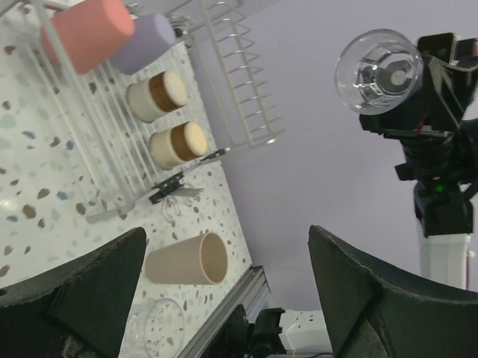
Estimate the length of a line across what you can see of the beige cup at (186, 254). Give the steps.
Physical span ≈ 7.3 cm
Endpoints: (186, 239), (186, 284)
Span in the image = 284 - 239 = 45 px
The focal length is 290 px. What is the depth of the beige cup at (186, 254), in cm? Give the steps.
Depth = focal length × physical span / span in the image = 290 × 7.3 / 45 = 47.0 cm
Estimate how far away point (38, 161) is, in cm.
39.1
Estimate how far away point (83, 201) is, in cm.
43.7
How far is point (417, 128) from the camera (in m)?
0.302
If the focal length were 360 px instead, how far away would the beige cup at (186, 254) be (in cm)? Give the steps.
Depth = focal length × physical span / span in the image = 360 × 7.3 / 45 = 58.4 cm
